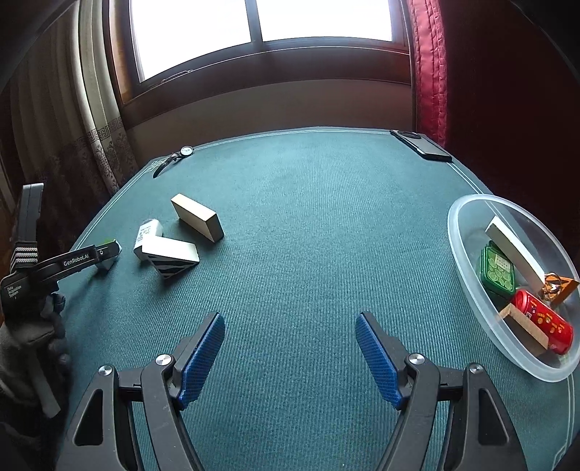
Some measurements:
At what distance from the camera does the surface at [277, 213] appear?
23.9 cm
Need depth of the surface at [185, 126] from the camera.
60.7 cm
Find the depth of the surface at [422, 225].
20.8 cm
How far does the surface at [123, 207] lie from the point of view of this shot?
33.2 cm
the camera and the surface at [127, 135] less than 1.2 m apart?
yes
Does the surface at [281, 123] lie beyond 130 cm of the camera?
no
